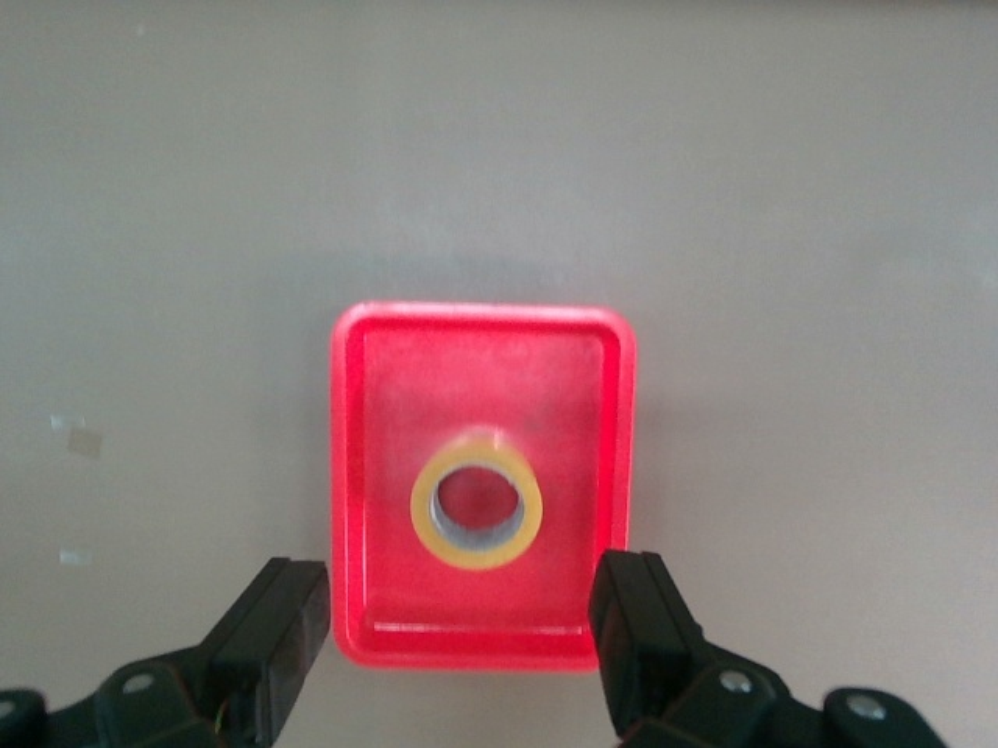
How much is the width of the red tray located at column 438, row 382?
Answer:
around 262 mm
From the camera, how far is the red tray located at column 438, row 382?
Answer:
around 554 mm
